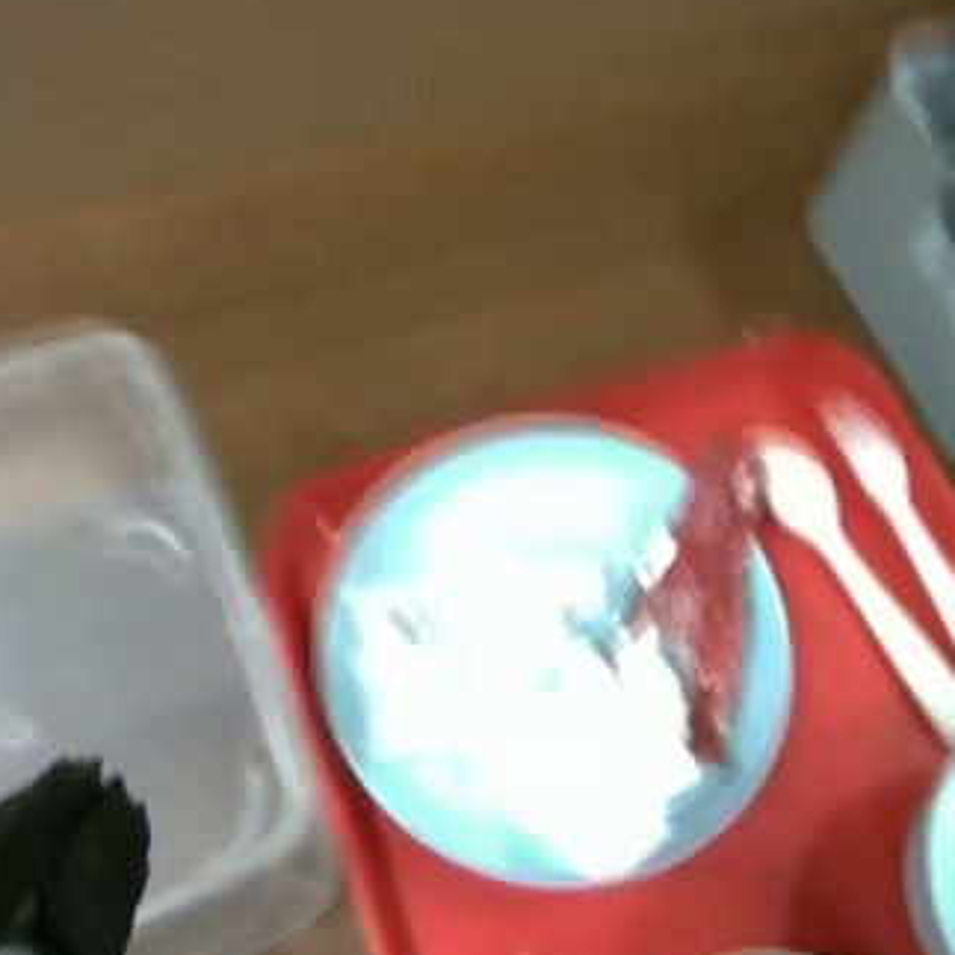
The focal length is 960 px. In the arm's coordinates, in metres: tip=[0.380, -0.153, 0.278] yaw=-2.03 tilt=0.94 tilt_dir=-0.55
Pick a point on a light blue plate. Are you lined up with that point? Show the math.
Light blue plate: pixel (551, 492)
Spot straight below the gripper: (502, 924)
Error right in the picture ~ 0.011 m
Error up in the picture ~ 0.171 m
Picture right, in the arm's axes = (cos(yaw), sin(yaw)) = (cos(-2.03), sin(-2.03)) = (-0.443, -0.896)
Picture up, in the arm's axes = (-sin(yaw), cos(yaw)) = (0.896, -0.443)
Move = error right * picture right + error up * picture up = 0.011 * (-0.443, -0.896) + 0.171 * (0.896, -0.443) = (0.148, -0.086) m
Goal = tip + move = (0.380, -0.153) + (0.148, -0.086) = (0.528, -0.239) m
Length of the move = sqrt(0.148**2 + (-0.086)**2) = 0.171 m
Lined up (within 0.02 m)? 0.171 >= 0.02, so no
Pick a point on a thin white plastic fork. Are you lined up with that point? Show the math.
Thin white plastic fork: pixel (858, 433)
Spot straight below the gripper: (502, 924)
Error right in the picture ~ 0.156 m
Error up in the picture ~ 0.213 m
Picture right, in the arm's axes = (cos(yaw), sin(yaw)) = (cos(-2.03), sin(-2.03)) = (-0.443, -0.896)
Picture up, in the arm's axes = (-sin(yaw), cos(yaw)) = (0.896, -0.443)
Move = error right * picture right + error up * picture up = 0.156 * (-0.443, -0.896) + 0.213 * (0.896, -0.443) = (0.122, -0.234) m
Goal = tip + move = (0.380, -0.153) + (0.122, -0.234) = (0.502, -0.387) m
Length of the move = sqrt(0.122**2 + (-0.234)**2) = 0.264 m
Lined up (within 0.02 m)? 0.264 >= 0.02, so no
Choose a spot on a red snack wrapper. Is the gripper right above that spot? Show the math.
Red snack wrapper: pixel (696, 601)
Spot straight below the gripper: (502, 924)
Error right in the picture ~ 0.070 m
Error up in the picture ~ 0.118 m
Picture right, in the arm's axes = (cos(yaw), sin(yaw)) = (cos(-2.03), sin(-2.03)) = (-0.443, -0.896)
Picture up, in the arm's axes = (-sin(yaw), cos(yaw)) = (0.896, -0.443)
Move = error right * picture right + error up * picture up = 0.070 * (-0.443, -0.896) + 0.118 * (0.896, -0.443) = (0.075, -0.115) m
Goal = tip + move = (0.380, -0.153) + (0.075, -0.115) = (0.455, -0.268) m
Length of the move = sqrt(0.075**2 + (-0.115)**2) = 0.137 m
Lined up (within 0.02 m)? 0.137 >= 0.02, so no
